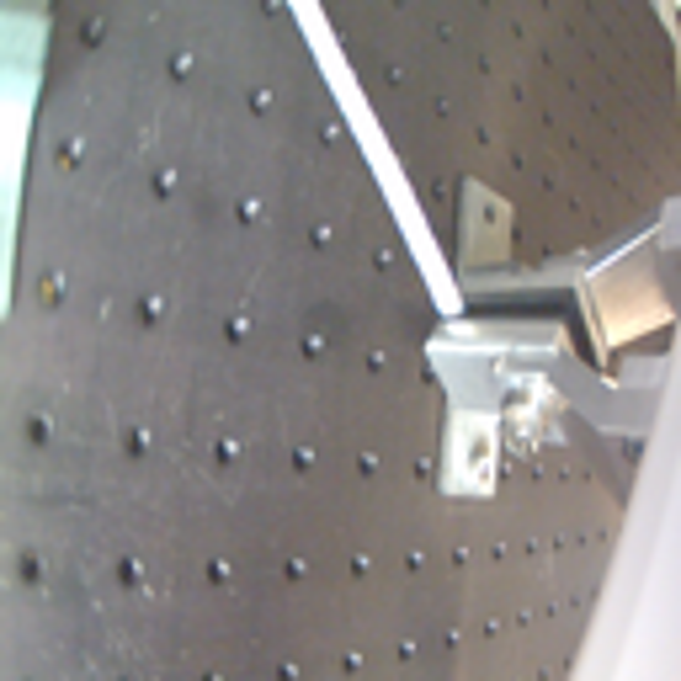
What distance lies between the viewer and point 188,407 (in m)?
0.139

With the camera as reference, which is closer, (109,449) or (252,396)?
(109,449)

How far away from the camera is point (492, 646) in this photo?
214mm

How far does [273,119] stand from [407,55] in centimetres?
6.2

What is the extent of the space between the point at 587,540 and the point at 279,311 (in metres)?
0.201

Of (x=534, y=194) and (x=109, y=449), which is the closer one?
(x=109, y=449)

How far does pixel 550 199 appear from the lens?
24.4 cm

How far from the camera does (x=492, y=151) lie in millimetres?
217

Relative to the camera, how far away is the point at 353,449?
172 mm

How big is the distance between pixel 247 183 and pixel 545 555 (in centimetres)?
18.3

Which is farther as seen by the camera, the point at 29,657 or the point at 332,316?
the point at 332,316

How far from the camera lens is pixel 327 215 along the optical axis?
167mm

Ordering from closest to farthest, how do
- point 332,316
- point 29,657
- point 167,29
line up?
point 29,657, point 167,29, point 332,316

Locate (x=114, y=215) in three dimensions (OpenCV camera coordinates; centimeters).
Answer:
(-5.4, -2.3, 12.8)

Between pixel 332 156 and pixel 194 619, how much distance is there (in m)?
0.109

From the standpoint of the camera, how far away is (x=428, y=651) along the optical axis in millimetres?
191

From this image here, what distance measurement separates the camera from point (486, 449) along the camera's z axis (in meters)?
0.207

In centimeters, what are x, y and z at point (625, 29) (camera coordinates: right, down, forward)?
(18.9, -15.2, 31.4)

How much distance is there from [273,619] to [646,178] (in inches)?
12.20

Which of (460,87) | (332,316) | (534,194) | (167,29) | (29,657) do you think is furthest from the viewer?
(534,194)

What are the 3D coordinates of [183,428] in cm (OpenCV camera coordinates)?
(-3.9, 1.7, 13.9)

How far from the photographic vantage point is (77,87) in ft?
0.400

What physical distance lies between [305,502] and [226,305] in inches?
1.94
